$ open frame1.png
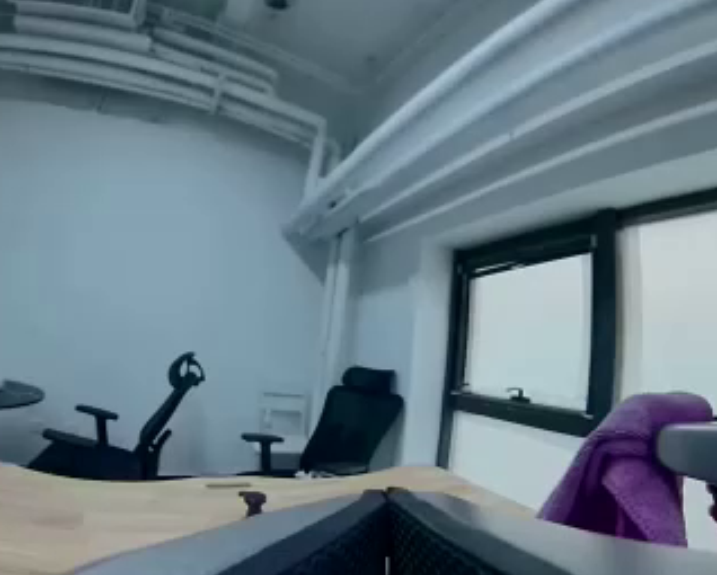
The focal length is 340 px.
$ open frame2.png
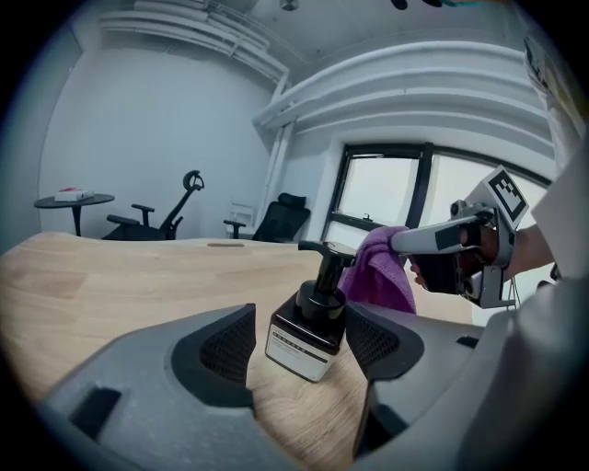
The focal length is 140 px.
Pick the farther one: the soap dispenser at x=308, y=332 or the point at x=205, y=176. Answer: The point at x=205, y=176
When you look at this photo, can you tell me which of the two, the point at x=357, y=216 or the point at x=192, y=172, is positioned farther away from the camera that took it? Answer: The point at x=357, y=216
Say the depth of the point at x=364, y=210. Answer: 4.5 feet
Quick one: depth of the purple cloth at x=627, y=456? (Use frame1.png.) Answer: 0.4 feet
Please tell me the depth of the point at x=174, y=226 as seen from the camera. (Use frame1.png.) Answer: 7.3 feet
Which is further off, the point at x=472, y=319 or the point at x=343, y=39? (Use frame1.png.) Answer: The point at x=343, y=39
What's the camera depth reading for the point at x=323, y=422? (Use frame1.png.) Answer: 6.0 feet
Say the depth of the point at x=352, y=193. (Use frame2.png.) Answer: 4.8 feet
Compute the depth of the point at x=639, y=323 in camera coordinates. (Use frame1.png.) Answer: 3.5 feet
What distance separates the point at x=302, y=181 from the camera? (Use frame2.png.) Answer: 5.2 feet
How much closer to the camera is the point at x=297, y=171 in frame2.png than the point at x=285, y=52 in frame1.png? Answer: 1.5 feet
